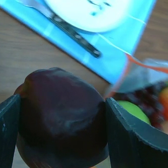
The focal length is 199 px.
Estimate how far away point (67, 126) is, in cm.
12.1
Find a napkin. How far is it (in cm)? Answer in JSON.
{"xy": [126, 42], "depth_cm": 40.1}
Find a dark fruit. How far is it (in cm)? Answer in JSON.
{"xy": [58, 144], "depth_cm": 12.0}
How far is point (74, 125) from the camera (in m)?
0.122
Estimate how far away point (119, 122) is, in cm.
10.1
